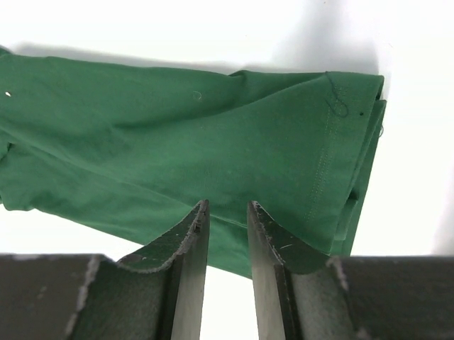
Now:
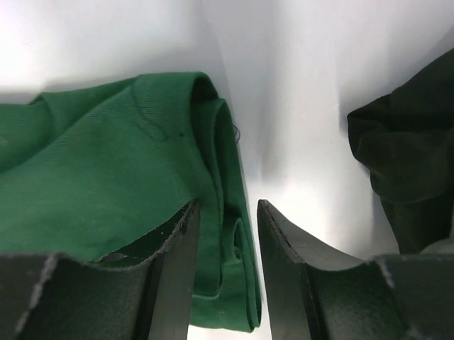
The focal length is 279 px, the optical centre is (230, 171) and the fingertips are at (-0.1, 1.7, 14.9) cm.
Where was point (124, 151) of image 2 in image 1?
[298, 121]
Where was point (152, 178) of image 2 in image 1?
[303, 149]
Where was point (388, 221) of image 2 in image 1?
out of view
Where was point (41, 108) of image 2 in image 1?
[239, 80]
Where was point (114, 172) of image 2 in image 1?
[277, 137]
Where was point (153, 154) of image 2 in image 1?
[323, 128]
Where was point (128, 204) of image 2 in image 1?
[273, 166]
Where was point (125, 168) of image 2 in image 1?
[288, 136]
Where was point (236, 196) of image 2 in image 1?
[360, 182]
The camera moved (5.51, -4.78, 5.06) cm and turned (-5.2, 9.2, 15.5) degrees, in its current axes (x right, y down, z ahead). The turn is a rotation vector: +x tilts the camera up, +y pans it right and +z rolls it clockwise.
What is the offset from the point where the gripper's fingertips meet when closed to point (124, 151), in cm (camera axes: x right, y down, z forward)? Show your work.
Match in image 1: (298, 121)
Lens distortion: small
With the camera's turn undone = (298, 121) rotated by (5.2, -9.2, -15.5) degrees = (234, 85)
Disparity in x = 234 - 124 = 110 px
Pixels from centre = 234 - 230 = 4 px
Depth = (focal length * move right - pixels from centre * move ahead) / disparity = (279 * 5.51 - 4 * 5.06) / 110 = (1537.29 - 20.24) / 110 = 1517.05 / 110 = 13.8 cm
Right of the camera = (x - centre x) * depth / focal length = (124 - 230) * 13.8 / 279 = -5.2 cm
Down from the camera = (y - centre y) * depth / focal length = (151 - 171) * 13.8 / 279 = -1.0 cm
Offset = (right, down, depth) - fingertips = (-5.2, -1.0, 13.8) - (-0.1, 1.7, 14.9) = (-5.1, -2.7, -1.1) cm
Between the fingers? no
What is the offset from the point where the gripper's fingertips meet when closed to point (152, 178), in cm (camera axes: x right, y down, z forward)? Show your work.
Match in image 1: (303, 149)
Lens distortion: small
With the camera's turn undone = (303, 149) rotated by (5.2, -9.2, -15.5) degrees = (246, 112)
Disparity in x = 246 - 152 = 94 px
Pixels from centre = 246 - 230 = 16 px
Depth = (focal length * move right - pixels from centre * move ahead) / disparity = (279 * 5.51 - 16 * 5.06) / 94 = (1537.29 - 80.96) / 94 = 1456.33 / 94 = 15.5 cm
Right of the camera = (x - centre x) * depth / focal length = (152 - 230) * 15.5 / 279 = -4.3 cm
Down from the camera = (y - centre y) * depth / focal length = (178 - 171) * 15.5 / 279 = 0.4 cm
Offset = (right, down, depth) - fingertips = (-4.3, 0.4, 15.5) - (-0.1, 1.7, 14.9) = (-4.2, -1.3, 0.6) cm
Between the fingers? maybe
